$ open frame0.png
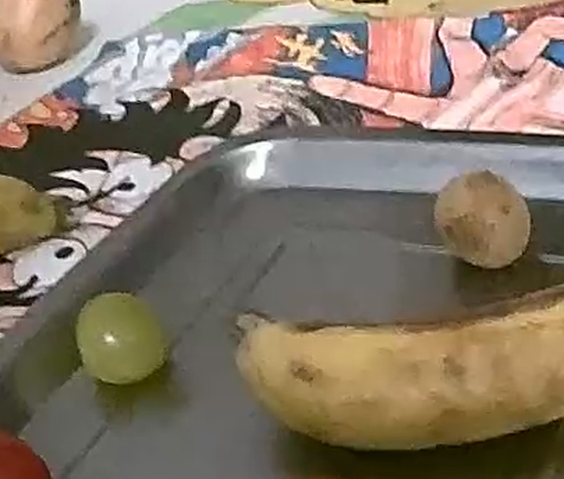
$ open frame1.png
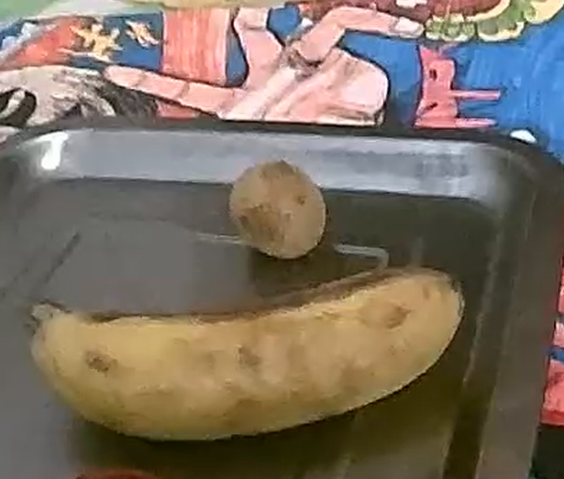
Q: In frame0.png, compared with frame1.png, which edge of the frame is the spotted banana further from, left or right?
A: Left
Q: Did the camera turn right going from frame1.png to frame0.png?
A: No
